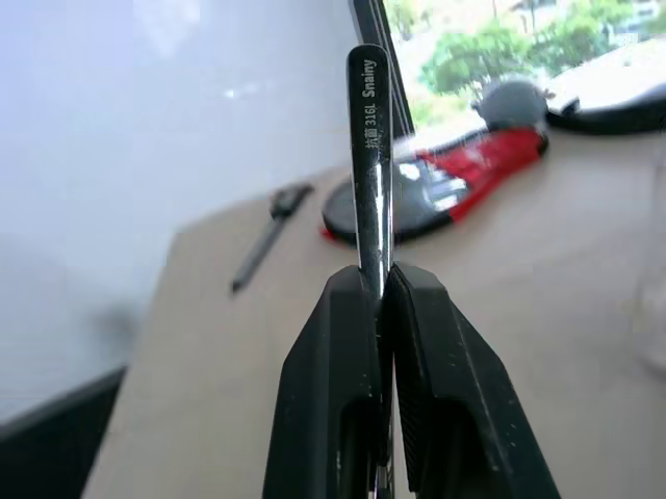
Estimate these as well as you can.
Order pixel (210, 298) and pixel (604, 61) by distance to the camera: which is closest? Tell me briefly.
Pixel (210, 298), by the look of it.
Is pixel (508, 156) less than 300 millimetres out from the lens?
no
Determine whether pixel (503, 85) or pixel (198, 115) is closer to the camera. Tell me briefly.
Pixel (503, 85) sits closer.
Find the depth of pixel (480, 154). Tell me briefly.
I'd say 460 millimetres.
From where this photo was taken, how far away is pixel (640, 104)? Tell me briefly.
Estimated at 433 millimetres.
